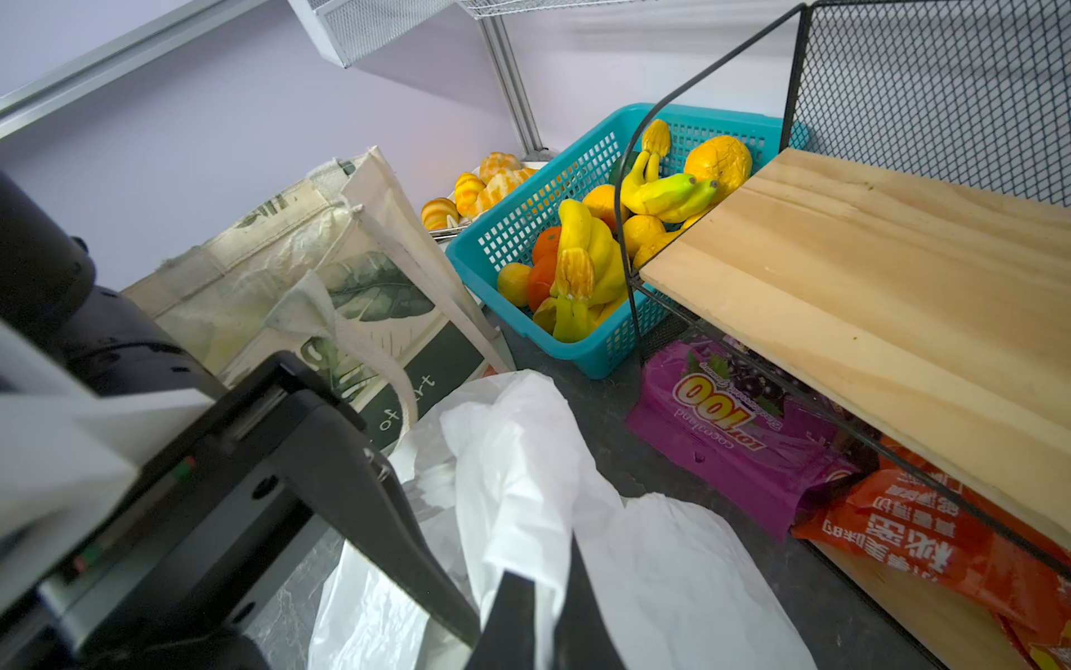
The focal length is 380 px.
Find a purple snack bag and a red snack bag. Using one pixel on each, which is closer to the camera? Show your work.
Purple snack bag: pixel (723, 422), depth: about 26.6 cm
Red snack bag: pixel (894, 522), depth: about 20.8 cm
Comparison: 20.8 < 26.6
Closer to the camera: red snack bag
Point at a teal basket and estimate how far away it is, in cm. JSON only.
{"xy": [496, 243], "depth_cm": 50.7}
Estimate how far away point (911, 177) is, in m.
0.223
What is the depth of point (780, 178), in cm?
26.1
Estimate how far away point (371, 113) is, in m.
0.652
